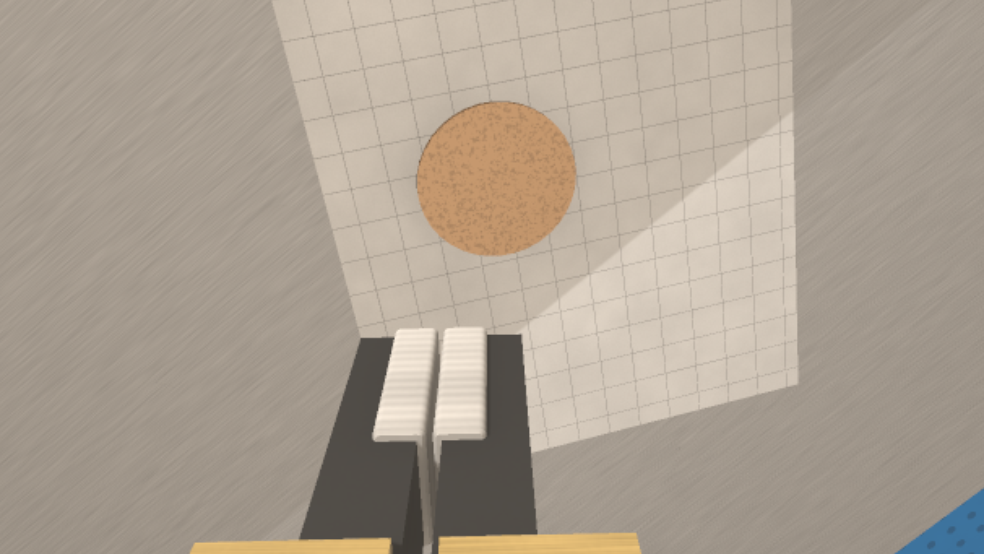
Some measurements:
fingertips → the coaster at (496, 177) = 28 cm
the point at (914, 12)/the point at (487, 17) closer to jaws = the point at (487, 17)
